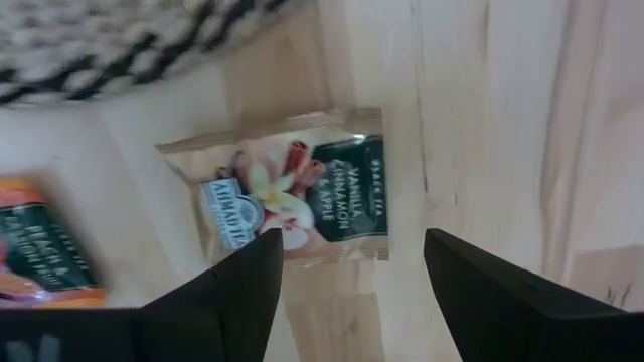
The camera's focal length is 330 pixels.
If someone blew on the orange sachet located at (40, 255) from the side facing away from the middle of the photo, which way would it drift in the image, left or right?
right

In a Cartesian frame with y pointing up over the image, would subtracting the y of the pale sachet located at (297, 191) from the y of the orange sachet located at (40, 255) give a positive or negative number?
negative

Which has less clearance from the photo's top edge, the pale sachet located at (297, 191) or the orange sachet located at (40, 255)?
the pale sachet

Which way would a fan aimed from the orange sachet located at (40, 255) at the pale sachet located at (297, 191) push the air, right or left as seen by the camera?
right

